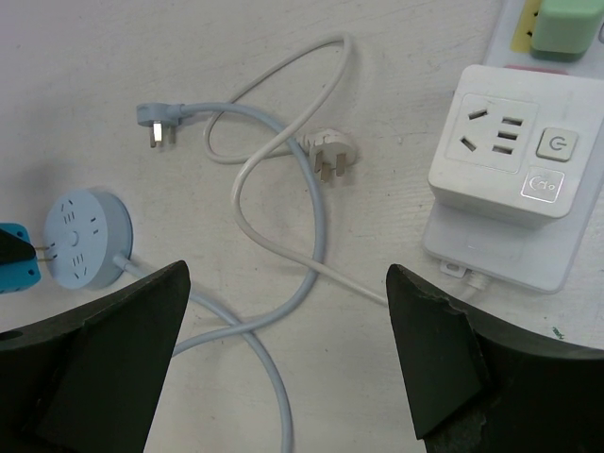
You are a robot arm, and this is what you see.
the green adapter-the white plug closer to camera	The green adapter
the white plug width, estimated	0.034 m
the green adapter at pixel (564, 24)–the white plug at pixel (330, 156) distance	0.148 m
